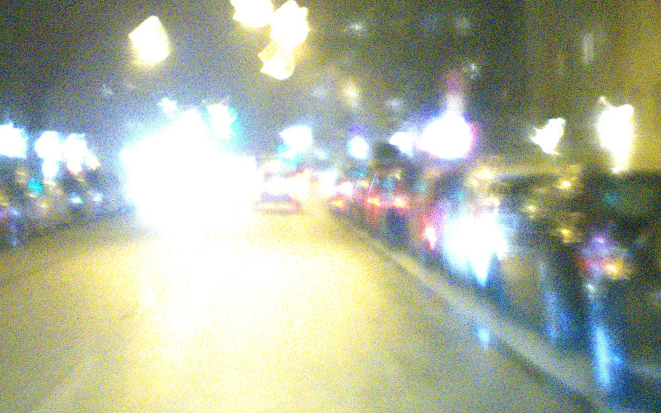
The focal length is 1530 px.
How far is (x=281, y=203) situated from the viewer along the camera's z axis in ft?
174

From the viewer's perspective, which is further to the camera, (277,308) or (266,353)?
(277,308)

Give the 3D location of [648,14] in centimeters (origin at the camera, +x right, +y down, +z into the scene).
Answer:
(947, -567, 4558)

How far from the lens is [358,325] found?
13880 mm

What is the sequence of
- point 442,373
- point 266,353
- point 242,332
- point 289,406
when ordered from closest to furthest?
point 289,406, point 442,373, point 266,353, point 242,332

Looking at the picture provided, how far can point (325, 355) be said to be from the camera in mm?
12106

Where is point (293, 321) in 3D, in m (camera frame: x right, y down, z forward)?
(-0.36, 1.10, 14.74)

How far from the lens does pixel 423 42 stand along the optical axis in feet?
127

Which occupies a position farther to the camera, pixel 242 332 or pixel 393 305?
pixel 393 305

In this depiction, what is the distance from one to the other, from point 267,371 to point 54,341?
2.59 metres

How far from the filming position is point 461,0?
38.6m

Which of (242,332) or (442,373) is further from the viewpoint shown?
(242,332)

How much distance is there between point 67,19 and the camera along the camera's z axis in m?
64.7

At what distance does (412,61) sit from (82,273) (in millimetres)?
19752

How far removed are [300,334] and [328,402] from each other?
12.7ft

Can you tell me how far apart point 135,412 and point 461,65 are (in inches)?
1190

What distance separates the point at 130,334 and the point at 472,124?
1031 inches

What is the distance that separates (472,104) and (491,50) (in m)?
1.44

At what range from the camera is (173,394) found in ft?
33.5

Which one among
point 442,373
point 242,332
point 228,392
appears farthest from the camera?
point 242,332

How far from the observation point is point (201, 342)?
12.7 metres

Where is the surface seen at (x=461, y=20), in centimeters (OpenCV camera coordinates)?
(333, -470, 3883)

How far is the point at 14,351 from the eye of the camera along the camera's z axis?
476 inches
